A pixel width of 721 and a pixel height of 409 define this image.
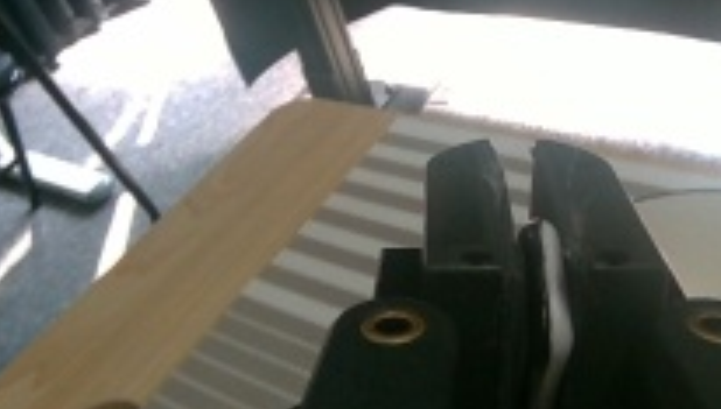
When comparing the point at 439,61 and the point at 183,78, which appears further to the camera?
the point at 183,78

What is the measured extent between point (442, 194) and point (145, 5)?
2.349 meters

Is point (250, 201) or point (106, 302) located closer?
point (106, 302)

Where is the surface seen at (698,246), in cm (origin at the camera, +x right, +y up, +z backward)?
(11.7, -1.5, -25.2)

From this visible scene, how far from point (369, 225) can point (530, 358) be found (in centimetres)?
31.7

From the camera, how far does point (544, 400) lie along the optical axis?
0.268ft

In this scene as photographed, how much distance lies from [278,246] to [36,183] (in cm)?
141.2

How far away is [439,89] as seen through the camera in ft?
4.626

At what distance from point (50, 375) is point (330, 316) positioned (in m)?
0.140

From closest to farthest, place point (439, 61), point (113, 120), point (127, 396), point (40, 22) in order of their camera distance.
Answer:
point (127, 396) < point (439, 61) < point (113, 120) < point (40, 22)

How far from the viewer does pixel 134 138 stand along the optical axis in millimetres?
1741

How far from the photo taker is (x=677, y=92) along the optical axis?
1217mm

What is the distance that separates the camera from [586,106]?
1.251 meters

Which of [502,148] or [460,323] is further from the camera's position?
[502,148]

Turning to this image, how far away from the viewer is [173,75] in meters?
1.908

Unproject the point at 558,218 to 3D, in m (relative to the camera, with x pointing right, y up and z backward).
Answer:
(0.024, -0.002, -0.091)

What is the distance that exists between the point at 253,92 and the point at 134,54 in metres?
0.477

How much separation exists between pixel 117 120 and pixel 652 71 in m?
1.191

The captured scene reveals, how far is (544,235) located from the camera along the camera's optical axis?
9.0cm

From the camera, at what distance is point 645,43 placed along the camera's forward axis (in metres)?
1.259

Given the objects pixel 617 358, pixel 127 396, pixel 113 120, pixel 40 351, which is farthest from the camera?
pixel 113 120

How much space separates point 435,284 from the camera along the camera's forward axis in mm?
80

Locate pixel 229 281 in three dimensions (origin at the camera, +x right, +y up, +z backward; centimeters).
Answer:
(-6.6, -3.9, -40.0)
